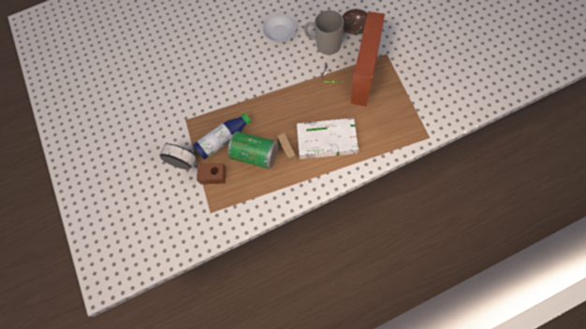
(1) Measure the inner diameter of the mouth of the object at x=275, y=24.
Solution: 91mm
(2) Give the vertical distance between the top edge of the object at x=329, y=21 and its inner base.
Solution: 94mm
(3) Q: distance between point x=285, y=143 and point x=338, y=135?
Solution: 135mm
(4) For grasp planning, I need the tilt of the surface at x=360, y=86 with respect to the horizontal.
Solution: 90 deg
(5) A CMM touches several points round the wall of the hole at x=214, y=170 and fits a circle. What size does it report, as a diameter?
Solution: 22mm
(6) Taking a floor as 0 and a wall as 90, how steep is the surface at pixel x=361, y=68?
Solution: 0 deg
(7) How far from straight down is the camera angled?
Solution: 22 deg
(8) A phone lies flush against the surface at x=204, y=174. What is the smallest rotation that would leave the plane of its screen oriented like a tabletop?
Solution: 1 deg
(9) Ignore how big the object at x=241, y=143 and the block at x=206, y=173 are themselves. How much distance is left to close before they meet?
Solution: 20mm
